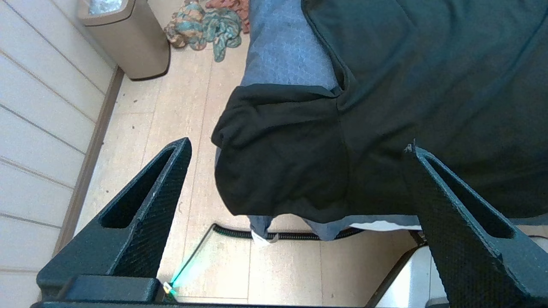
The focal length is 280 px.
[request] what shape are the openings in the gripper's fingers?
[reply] roughly triangular
[request] What's the camera's distance to the point at (x=359, y=277)? [cm] Just the number.
[reply] 79.6
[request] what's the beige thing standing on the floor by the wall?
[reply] it looks like a small trash bin.
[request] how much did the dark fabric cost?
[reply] can't tell from the photo
[request] Tell me the distance from the viewpoint to the colourful cloth at (x=206, y=25). [cm] Just the number.
[reply] 122.2
